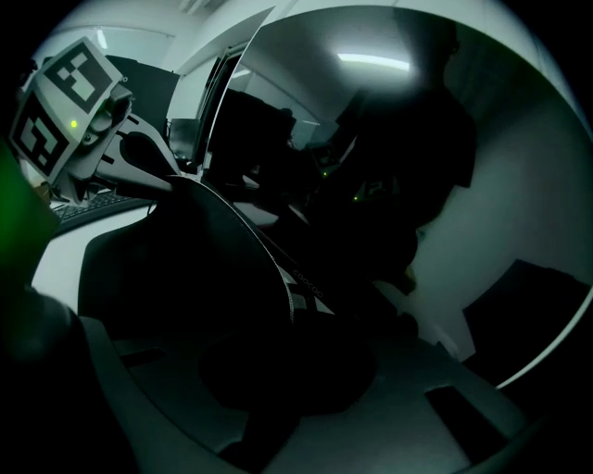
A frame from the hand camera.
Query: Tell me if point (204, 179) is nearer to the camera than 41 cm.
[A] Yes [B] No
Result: A
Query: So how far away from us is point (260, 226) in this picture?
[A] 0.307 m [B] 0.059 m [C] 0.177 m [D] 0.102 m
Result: C
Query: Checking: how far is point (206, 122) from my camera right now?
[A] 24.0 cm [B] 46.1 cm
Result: B
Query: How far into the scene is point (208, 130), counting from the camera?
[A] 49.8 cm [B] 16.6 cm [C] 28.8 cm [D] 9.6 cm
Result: A
